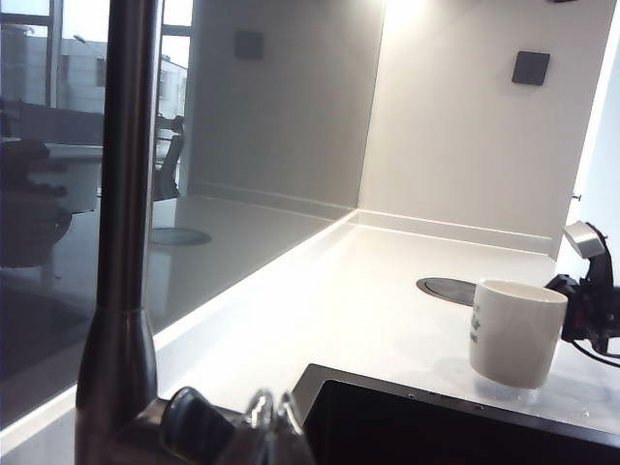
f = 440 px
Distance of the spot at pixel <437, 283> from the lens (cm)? 87.7 centimetres or so.
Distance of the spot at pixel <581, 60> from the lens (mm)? About 1178 millimetres from the camera.
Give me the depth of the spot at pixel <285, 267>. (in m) About 0.720 metres from the camera.
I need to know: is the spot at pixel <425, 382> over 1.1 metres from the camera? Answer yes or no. No.
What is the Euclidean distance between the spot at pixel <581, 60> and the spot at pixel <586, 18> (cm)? That's roughly 10.6 centimetres.
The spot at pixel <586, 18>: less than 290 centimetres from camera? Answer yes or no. Yes.
